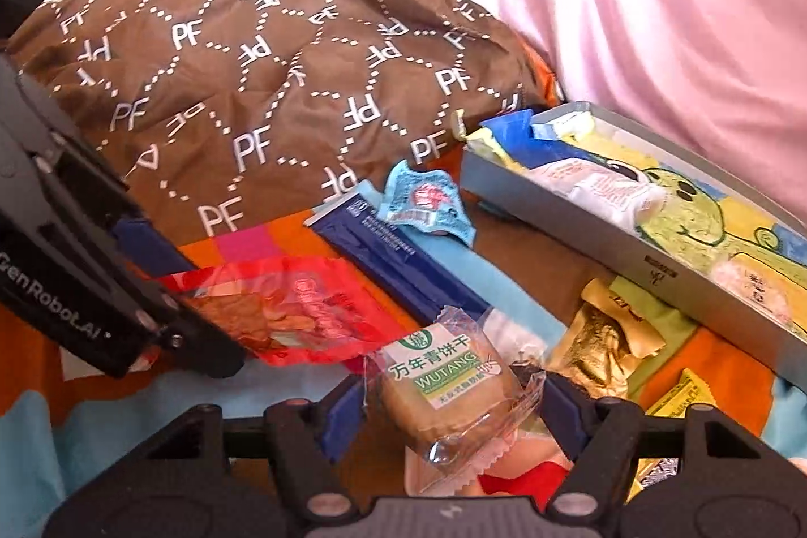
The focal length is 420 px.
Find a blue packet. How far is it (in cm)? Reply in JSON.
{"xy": [425, 201], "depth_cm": 28.2}
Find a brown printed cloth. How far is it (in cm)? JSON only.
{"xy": [243, 94], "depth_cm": 26.5}
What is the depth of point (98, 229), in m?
0.088
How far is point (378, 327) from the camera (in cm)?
19.3
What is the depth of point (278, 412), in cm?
8.4
